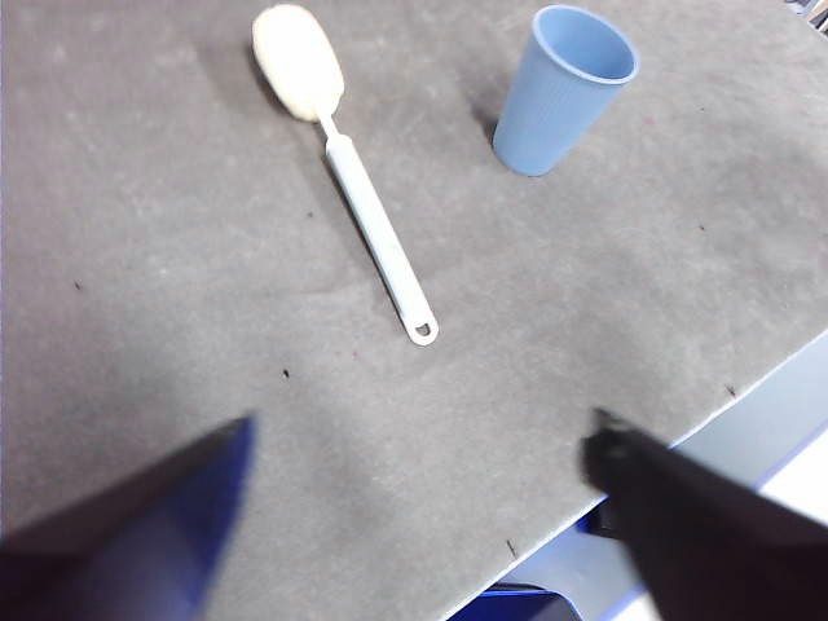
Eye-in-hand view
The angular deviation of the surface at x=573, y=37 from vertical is 13 degrees.
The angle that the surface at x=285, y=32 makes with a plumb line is 78 degrees.
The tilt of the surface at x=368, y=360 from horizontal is 0 degrees.
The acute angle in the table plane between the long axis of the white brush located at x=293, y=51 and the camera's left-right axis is 56 degrees.
